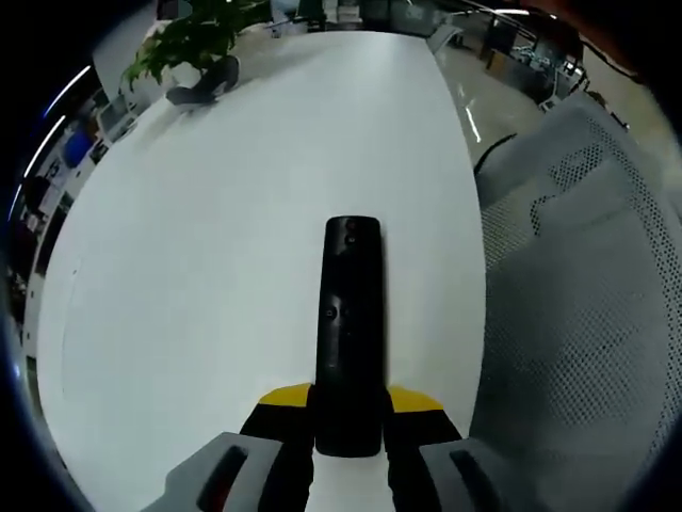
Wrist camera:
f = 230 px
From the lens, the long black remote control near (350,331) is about 11.7 cm away.
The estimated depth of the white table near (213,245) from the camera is 16.6 cm.
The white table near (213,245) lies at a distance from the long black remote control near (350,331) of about 13.8 cm.
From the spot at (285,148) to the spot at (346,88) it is 18.3 cm.
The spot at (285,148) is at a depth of 20.9 cm.
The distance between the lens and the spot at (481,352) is 13.2 cm.
